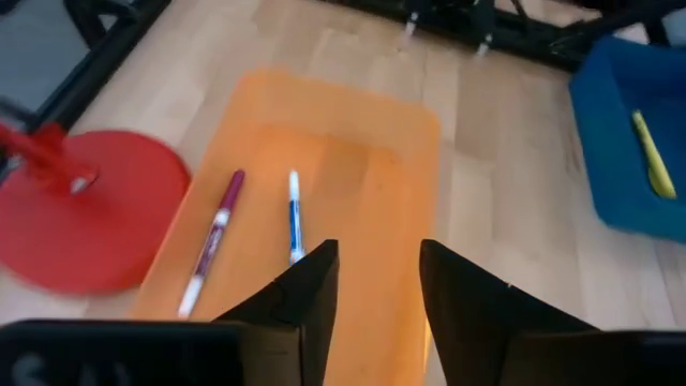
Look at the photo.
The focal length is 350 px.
Q: how far are the fingertips from the pink marker near 214,241 in cm? Leave out the unit. 22.0
What left-right shift would put the TCP in line with the blue marker near 294,214 in cm? Leave out the unit. Count right as positive. -5.8
Approach-axis distance from fingertips to the blue marker near 294,214, please. [cm] Leave out the unit. 19.7
